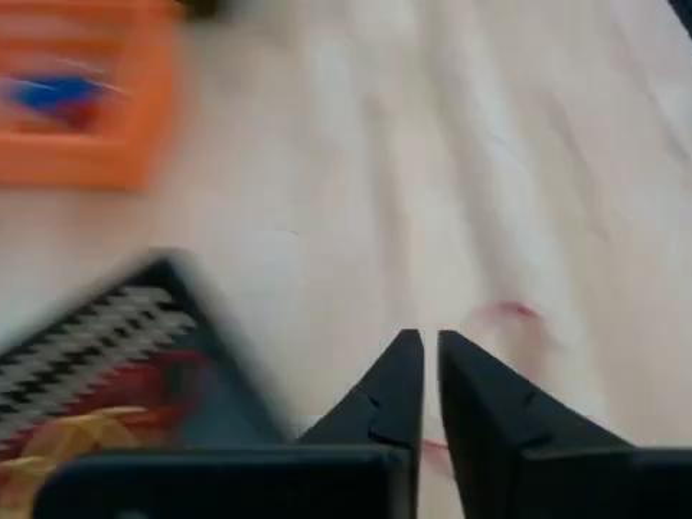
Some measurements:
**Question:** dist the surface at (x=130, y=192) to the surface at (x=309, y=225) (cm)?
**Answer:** 11.4 cm.

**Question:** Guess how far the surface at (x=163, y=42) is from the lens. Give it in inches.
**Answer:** 12.1 in.

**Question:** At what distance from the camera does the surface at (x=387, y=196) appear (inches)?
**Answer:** 11.3 in.

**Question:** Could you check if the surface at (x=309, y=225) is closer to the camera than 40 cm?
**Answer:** Yes.

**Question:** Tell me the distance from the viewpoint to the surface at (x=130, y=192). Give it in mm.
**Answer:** 299 mm.

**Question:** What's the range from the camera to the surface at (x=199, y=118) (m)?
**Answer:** 0.327 m.

